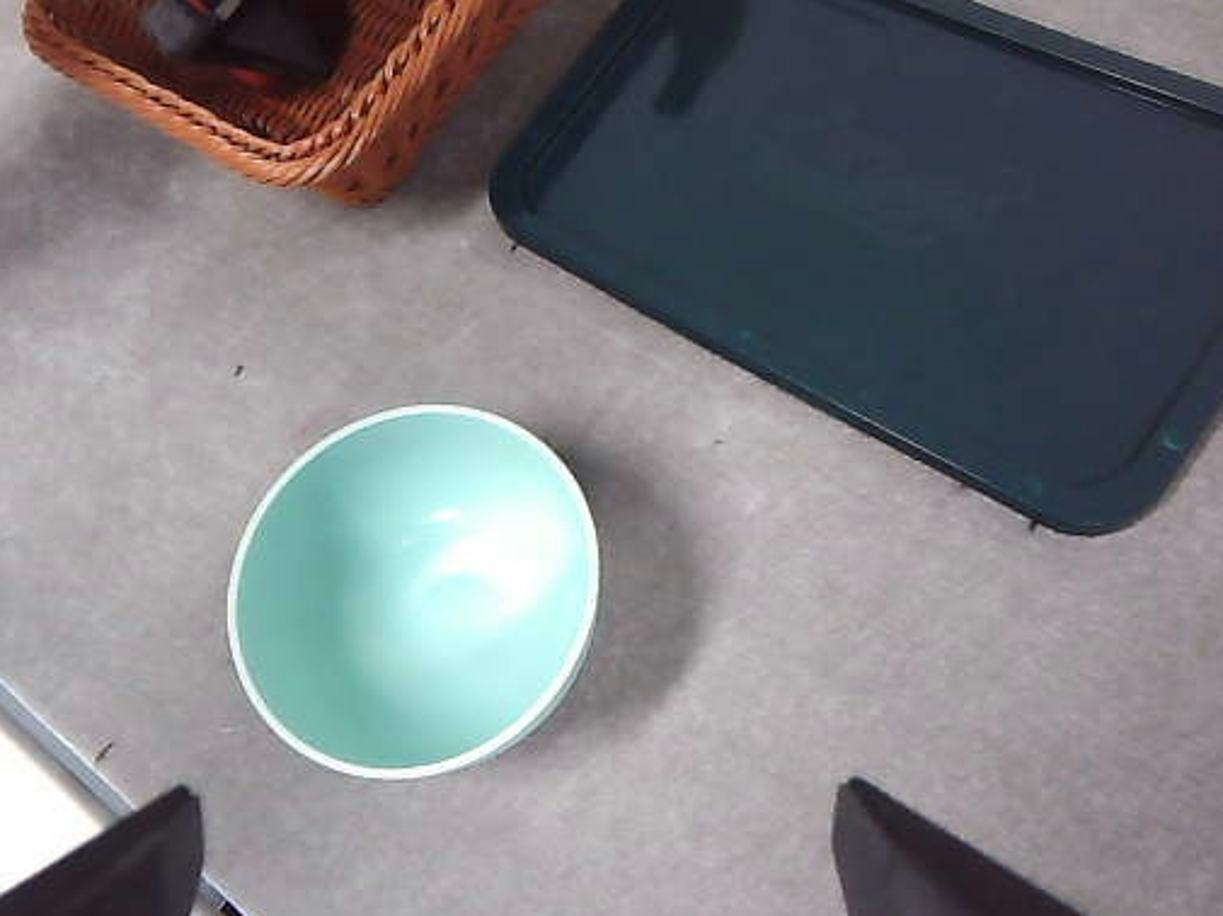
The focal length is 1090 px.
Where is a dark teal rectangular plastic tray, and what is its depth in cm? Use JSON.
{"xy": [979, 231], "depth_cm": 37.7}
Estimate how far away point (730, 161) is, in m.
0.41
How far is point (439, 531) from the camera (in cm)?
38.9
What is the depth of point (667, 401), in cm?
39.2
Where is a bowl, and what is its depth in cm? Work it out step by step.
Pixel: (415, 577)
Edge pixels: (412, 408), (412, 776)
Size in the image = 776 - 408 = 368 px
True size ~ 11.9 cm
Distance = focal length * true size / size in the image = 1090 * 11.9 / 368 = 35.2 cm
